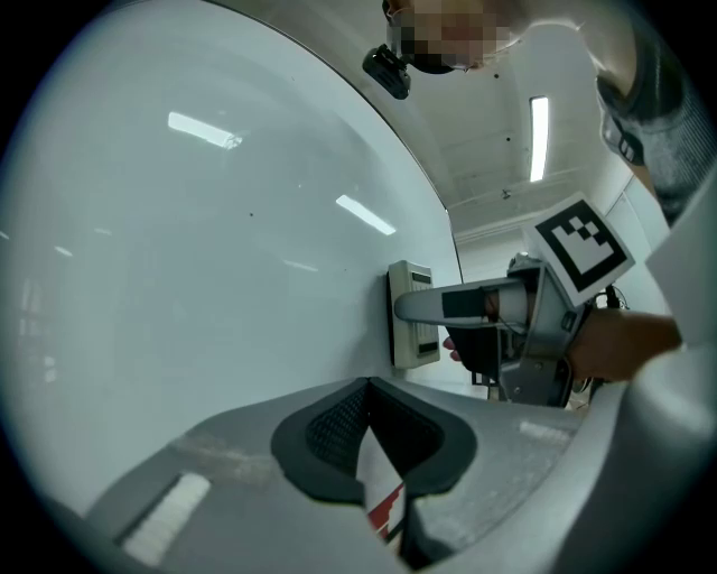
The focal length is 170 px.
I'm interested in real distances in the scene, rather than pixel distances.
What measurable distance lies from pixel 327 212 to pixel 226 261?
0.110 m

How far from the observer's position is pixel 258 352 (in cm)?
10.0

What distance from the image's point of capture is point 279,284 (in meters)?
0.121

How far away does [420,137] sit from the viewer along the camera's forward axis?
6.920ft

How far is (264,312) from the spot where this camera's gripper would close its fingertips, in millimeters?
83

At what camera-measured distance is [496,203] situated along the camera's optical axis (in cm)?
267.1

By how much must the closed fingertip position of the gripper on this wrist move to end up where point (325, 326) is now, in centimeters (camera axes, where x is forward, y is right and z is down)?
(3.6, -3.9, -1.9)

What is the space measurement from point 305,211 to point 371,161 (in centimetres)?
20.5

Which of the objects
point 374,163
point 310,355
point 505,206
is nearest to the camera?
point 310,355

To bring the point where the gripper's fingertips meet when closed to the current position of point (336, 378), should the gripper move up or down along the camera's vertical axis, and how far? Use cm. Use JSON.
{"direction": "down", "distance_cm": 2.9}

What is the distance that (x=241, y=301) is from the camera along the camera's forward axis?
3.85 inches

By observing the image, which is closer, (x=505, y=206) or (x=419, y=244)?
(x=419, y=244)

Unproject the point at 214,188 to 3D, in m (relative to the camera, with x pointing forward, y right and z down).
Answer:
(0.087, -0.103, -0.070)

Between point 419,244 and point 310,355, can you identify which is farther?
point 419,244

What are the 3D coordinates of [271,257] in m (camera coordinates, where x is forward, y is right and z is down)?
(0.118, -0.067, -0.023)

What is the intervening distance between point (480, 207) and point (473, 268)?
1.300 m

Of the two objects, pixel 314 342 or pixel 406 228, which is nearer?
pixel 314 342

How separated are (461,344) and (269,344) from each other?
0.571ft

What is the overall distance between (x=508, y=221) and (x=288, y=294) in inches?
157.34

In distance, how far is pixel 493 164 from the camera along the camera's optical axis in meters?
2.187

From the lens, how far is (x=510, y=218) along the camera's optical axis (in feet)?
8.252

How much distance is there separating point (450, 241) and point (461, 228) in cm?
308.3

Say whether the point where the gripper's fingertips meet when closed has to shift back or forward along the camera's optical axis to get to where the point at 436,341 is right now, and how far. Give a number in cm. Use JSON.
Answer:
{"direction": "forward", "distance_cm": 7.8}

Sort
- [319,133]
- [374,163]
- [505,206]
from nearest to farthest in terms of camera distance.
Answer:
[319,133] → [374,163] → [505,206]

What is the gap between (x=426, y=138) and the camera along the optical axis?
2.110 m

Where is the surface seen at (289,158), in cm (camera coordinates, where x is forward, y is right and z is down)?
(13.8, -7.1, -13.0)

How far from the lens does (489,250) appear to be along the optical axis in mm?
3114
